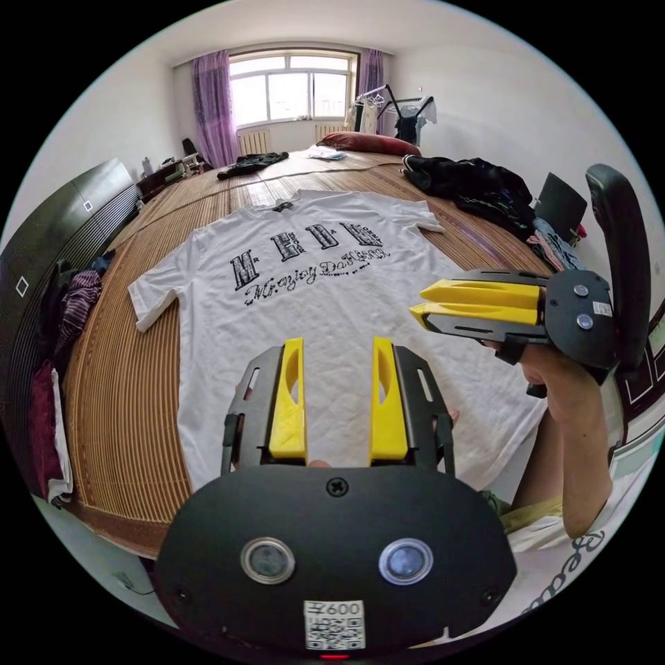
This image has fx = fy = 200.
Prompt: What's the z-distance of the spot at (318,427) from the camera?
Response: About 0.273 m.

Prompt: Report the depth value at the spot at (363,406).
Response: Depth: 0.290 m.

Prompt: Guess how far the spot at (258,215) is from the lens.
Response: It's about 0.601 m away.

